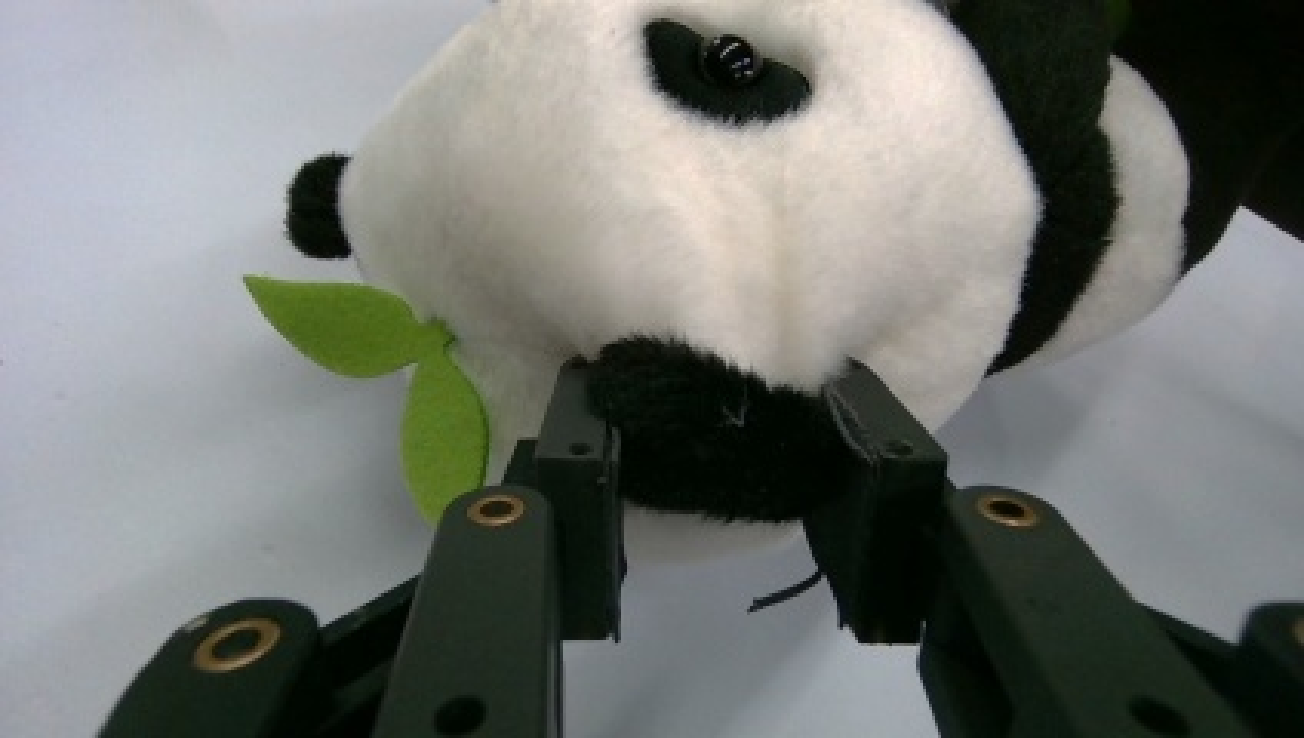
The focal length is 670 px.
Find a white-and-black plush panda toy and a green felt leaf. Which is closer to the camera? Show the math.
White-and-black plush panda toy: at (721, 195), depth ~ 10.5 cm
Green felt leaf: at (345, 321), depth ~ 13.1 cm
Depths: 10.5 < 13.1
Closer: white-and-black plush panda toy
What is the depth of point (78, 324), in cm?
15.6
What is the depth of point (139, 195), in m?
0.184
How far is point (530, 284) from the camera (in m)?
0.113
